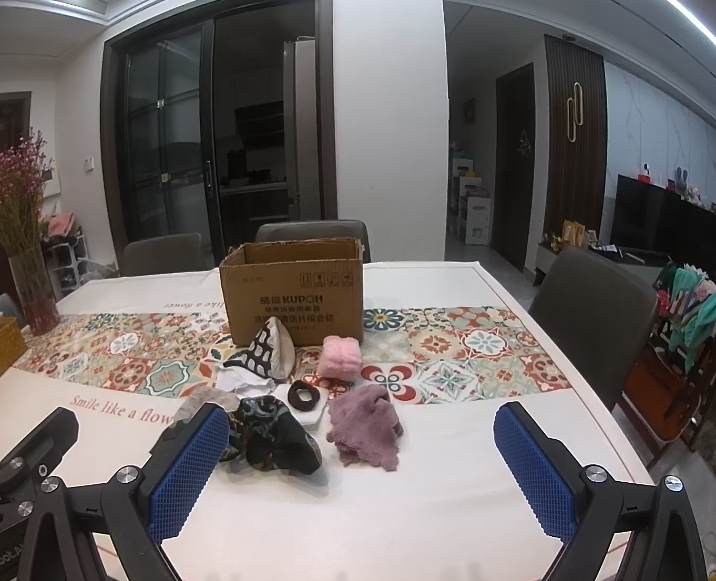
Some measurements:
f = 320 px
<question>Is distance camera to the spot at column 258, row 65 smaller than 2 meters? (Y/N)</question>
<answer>N</answer>
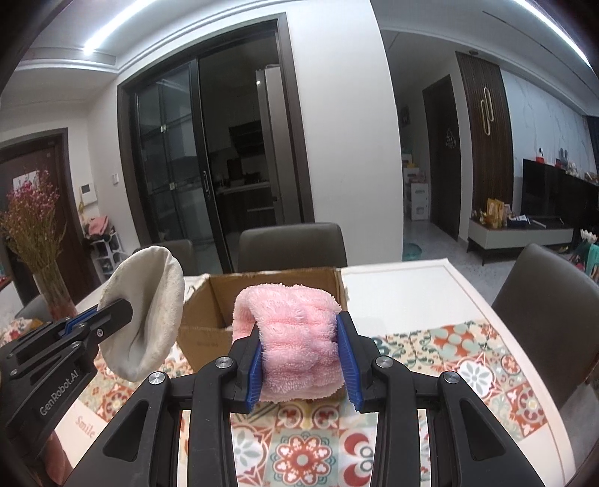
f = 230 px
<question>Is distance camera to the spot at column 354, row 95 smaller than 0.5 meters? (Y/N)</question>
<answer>N</answer>
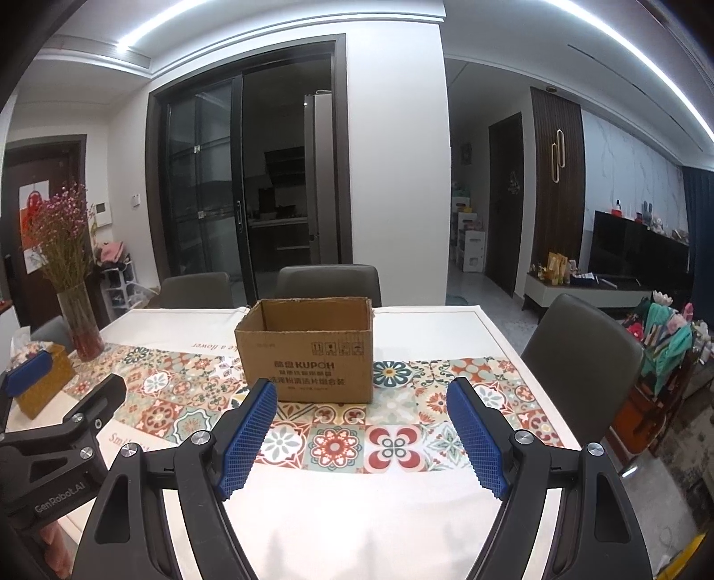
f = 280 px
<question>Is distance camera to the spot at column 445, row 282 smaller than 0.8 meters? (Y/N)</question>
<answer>N</answer>
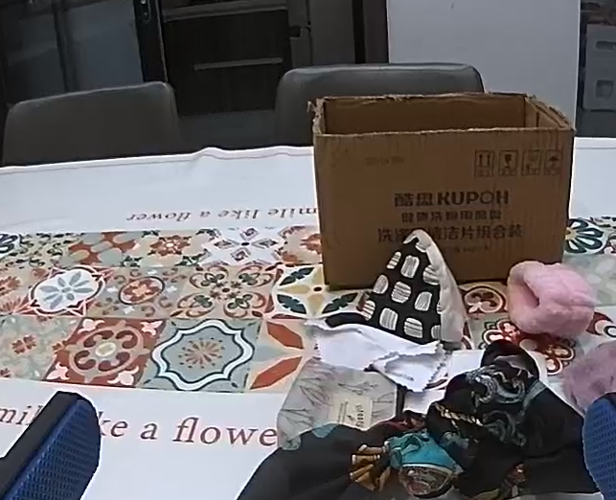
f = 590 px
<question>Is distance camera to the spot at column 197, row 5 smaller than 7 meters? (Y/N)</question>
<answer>Y</answer>
